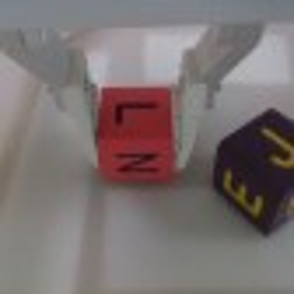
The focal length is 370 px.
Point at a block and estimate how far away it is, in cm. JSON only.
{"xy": [134, 141], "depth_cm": 16.1}
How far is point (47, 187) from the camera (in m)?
0.19
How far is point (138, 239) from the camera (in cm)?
17.3
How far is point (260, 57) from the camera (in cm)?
24.7
